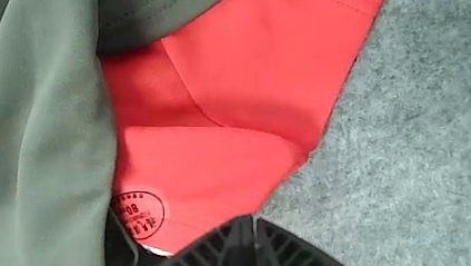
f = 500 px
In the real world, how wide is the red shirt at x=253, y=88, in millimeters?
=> ~82 mm
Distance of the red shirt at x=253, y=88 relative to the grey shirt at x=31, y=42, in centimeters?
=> ~9.5 cm
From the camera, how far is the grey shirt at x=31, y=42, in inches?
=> ~7.9 in
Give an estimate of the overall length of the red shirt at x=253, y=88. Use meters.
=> ~0.135 m
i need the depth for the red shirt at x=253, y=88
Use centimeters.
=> ~23.8 cm
